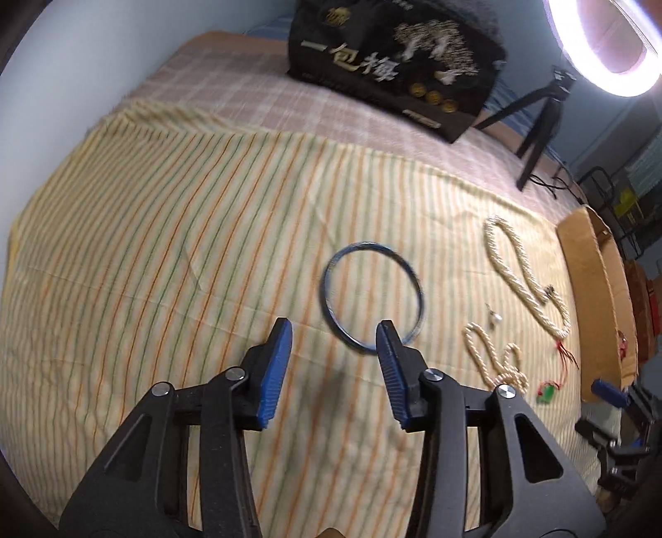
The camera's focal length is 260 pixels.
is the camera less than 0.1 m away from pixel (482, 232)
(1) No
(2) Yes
1
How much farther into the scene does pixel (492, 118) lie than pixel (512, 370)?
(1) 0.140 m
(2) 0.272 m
1
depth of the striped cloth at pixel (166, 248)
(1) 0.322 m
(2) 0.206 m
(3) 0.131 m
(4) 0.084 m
3
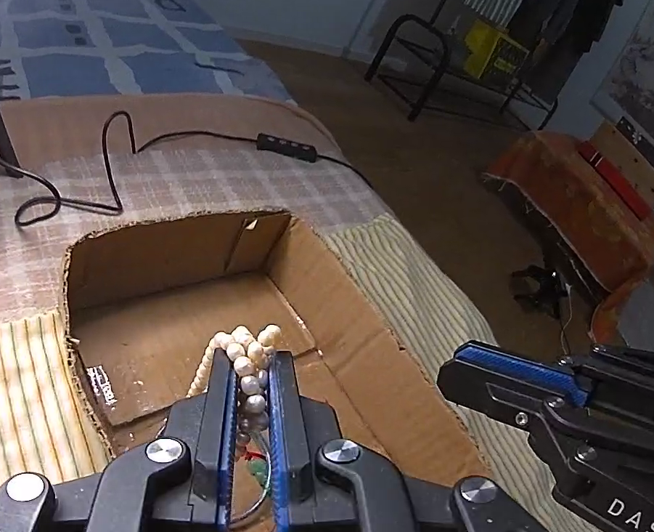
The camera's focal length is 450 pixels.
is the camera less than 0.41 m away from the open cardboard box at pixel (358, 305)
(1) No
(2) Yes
2
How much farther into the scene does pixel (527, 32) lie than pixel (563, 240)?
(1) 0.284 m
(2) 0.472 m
2
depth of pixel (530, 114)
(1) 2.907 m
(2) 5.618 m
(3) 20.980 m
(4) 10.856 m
1
